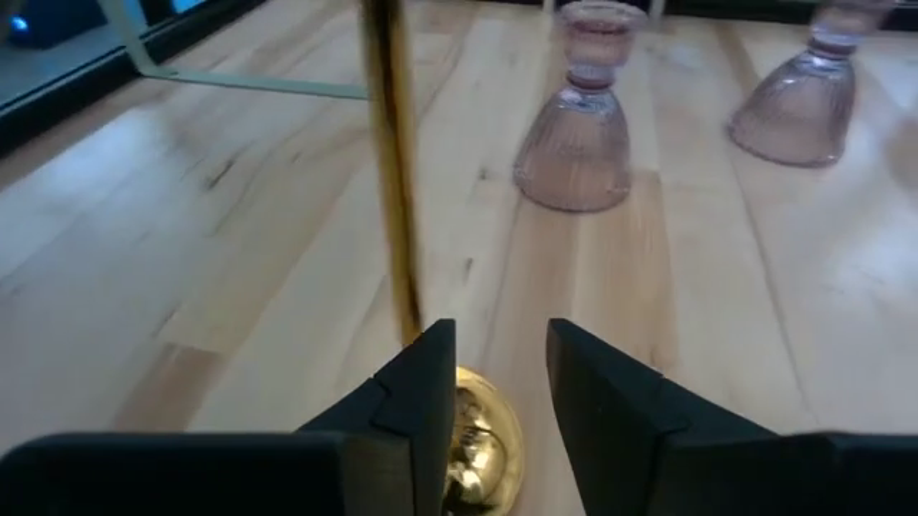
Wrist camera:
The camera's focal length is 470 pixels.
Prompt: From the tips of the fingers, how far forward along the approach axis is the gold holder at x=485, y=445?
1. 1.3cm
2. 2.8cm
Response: 2

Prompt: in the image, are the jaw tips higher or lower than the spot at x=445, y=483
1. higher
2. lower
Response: 1

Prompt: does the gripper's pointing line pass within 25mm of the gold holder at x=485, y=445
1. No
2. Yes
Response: 1

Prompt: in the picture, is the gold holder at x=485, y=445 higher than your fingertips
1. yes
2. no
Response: 2

